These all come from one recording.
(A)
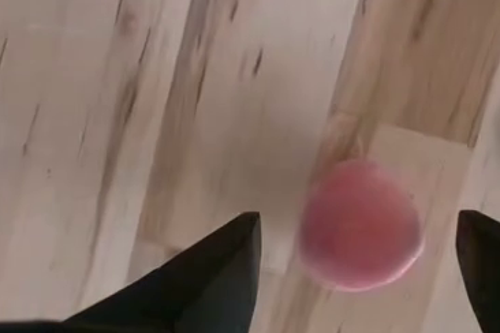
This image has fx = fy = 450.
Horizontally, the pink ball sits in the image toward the right.
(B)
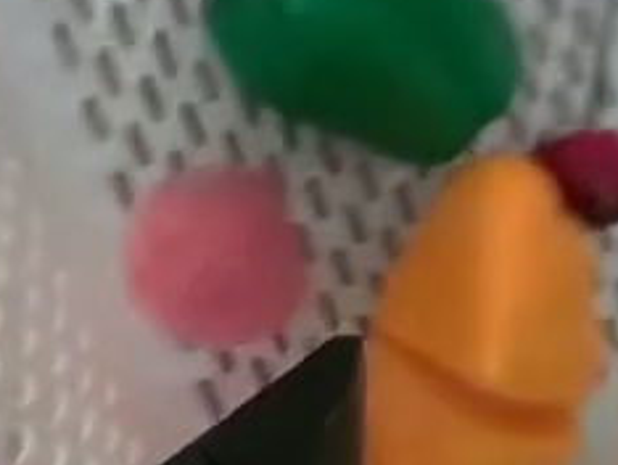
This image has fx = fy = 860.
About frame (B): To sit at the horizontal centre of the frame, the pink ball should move right.
